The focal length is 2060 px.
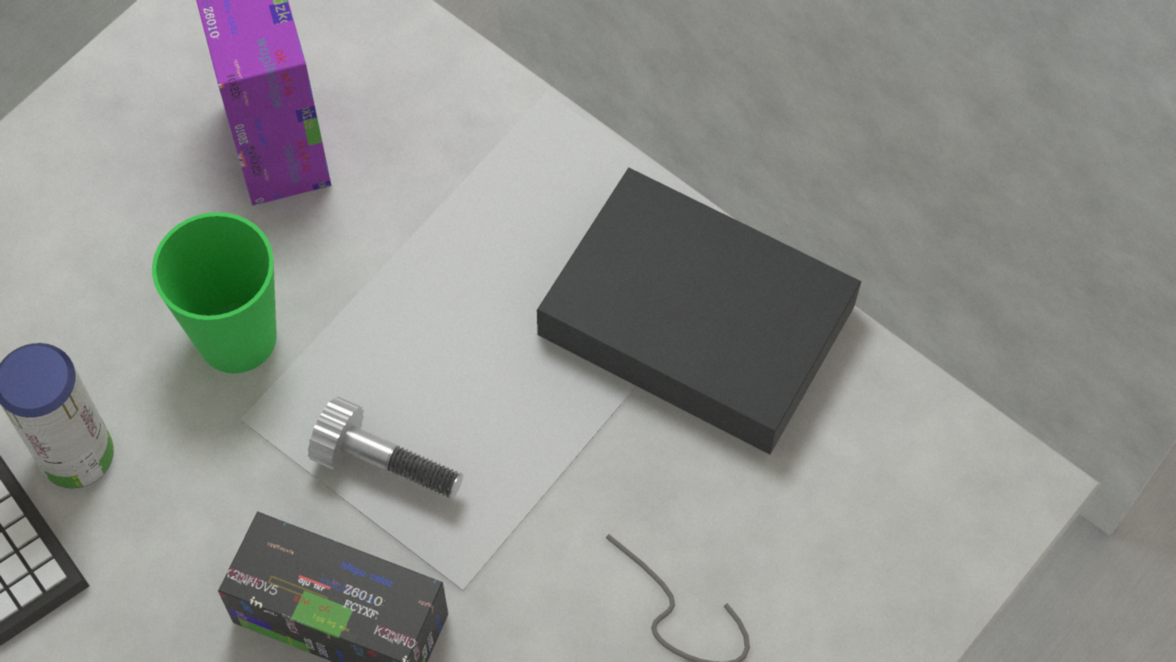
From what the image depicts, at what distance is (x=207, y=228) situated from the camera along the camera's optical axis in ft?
4.68

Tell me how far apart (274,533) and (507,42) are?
1.01 m

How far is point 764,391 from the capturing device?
1436mm

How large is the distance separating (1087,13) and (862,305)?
0.64 metres

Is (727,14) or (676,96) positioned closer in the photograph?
(727,14)

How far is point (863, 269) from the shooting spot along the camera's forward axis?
6.810ft

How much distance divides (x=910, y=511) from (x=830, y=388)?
0.351 ft

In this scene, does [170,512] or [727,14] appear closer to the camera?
[170,512]

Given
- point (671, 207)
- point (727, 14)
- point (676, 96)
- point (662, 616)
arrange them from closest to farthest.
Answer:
point (662, 616) < point (671, 207) < point (727, 14) < point (676, 96)

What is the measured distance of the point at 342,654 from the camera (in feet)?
4.48

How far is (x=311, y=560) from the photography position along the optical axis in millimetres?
1354

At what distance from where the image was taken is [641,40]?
80.50 inches

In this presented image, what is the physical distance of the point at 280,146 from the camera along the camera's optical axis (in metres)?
1.49

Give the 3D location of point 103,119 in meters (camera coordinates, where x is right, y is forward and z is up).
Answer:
(-0.371, 1.580, 0.162)

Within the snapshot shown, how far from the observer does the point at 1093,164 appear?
1673 mm

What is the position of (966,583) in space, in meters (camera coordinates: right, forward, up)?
(0.261, 1.423, -0.174)

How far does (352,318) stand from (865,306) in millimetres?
776
